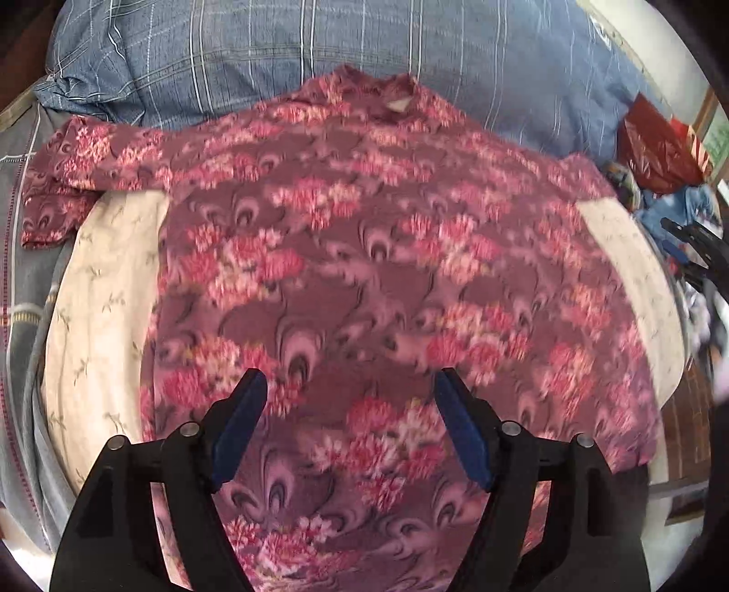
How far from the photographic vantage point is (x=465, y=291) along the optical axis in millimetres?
181

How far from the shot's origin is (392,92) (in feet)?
1.006

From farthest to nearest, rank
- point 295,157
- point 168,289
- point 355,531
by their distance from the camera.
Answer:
point 295,157
point 168,289
point 355,531

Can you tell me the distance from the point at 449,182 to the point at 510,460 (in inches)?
9.92

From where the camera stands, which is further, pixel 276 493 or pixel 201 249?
pixel 201 249

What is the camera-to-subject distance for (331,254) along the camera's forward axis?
0.582 ft

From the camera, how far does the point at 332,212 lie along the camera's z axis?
0.636 ft

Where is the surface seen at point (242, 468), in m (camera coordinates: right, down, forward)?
(-0.057, 0.084, 0.114)

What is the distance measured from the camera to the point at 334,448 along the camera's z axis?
127 mm

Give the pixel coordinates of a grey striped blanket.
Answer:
[23, 273]

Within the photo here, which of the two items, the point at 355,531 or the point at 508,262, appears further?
the point at 508,262

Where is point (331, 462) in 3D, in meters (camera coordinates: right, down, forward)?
(-0.012, 0.081, 0.124)

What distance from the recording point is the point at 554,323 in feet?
0.586

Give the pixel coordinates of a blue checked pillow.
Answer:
[273,59]

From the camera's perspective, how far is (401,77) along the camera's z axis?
299 millimetres

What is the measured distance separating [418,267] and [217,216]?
0.146 metres

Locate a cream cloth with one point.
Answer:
(100, 318)

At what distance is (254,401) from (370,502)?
3.30 inches

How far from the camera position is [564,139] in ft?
1.261

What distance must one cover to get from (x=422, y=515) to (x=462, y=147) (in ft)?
1.288

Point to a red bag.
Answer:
[656,145]
